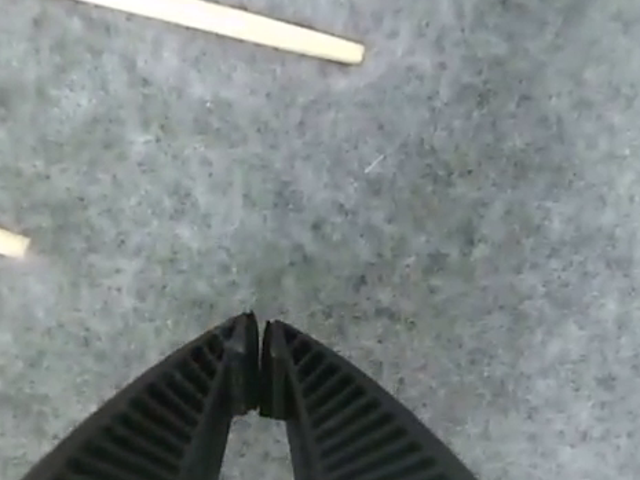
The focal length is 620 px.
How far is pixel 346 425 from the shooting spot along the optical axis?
0.10 m

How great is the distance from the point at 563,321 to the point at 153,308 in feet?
0.31

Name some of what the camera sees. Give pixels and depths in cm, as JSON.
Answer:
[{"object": "desk", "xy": [512, 180], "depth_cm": 14.3}]

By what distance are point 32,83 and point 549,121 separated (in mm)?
110

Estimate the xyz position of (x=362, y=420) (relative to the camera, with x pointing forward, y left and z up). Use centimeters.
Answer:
(9.7, -0.6, -2.8)

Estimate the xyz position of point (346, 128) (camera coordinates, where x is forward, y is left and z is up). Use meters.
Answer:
(0.134, -0.006, 0.024)

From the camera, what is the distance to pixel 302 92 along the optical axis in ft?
0.43

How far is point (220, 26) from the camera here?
0.408ft

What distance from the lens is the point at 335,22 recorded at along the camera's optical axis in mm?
131

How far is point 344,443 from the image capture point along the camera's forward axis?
92 millimetres

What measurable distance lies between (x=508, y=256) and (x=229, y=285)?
6.4 cm

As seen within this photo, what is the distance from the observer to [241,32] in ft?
0.41

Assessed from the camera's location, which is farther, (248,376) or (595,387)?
(595,387)

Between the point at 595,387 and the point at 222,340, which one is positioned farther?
the point at 595,387

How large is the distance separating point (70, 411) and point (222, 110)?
6.9cm

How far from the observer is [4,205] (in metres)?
0.12

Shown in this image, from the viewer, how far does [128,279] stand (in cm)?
12.7
